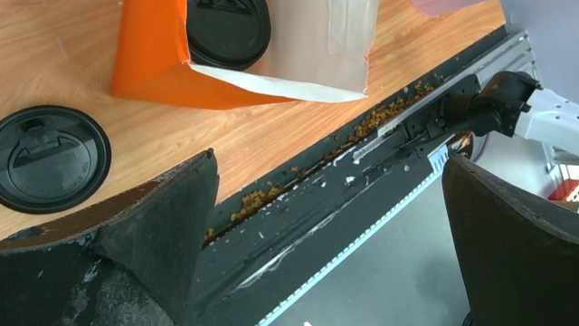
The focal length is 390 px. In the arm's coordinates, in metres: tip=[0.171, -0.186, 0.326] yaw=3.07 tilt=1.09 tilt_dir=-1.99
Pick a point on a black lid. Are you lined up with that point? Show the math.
Black lid: at (45, 148)
Going straight down, the gripper lands at: (165, 149)
Error right in the image ≈ -0.102 m
Error up in the image ≈ 0.000 m
Image right, in the arm's axes = (cos(yaw), sin(yaw)) = (cos(3.07), sin(3.07)) = (-0.997, 0.072)
Image up, in the arm's axes = (-sin(yaw), cos(yaw)) = (-0.072, -0.997)
Move = error right × image right + error up × image up = -0.102 × (-0.997, 0.072) + 0.000 × (-0.072, -0.997) = (0.102, -0.007) m
New position = tip + move = (0.171, -0.186) + (0.102, -0.007) = (0.273, -0.193) m
Distance to move = √(0.102² + (-0.007)²) = 0.102 m
Lined up (within 0.02 m)? 0.102 ≥ 0.02, so no
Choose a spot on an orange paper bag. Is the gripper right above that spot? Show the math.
Orange paper bag: at (311, 68)
Going straight down, the gripper lands at: (165, 149)
Error right in the image ≈ 0.064 m
Error up in the image ≈ 0.064 m
Image right, in the arm's axes = (cos(yaw), sin(yaw)) = (cos(3.07), sin(3.07)) = (-0.997, 0.072)
Image up, in the arm's axes = (-sin(yaw), cos(yaw)) = (-0.072, -0.997)
Move = error right × image right + error up × image up = 0.064 × (-0.997, 0.072) + 0.064 × (-0.072, -0.997) = (-0.068, -0.059) m
New position = tip + move = (0.171, -0.186) + (-0.068, -0.059) = (0.103, -0.245) m
Distance to move = √((-0.068)² + (-0.059)²) = 0.090 m
Lined up (within 0.02 m)? 0.090 ≥ 0.02, so no
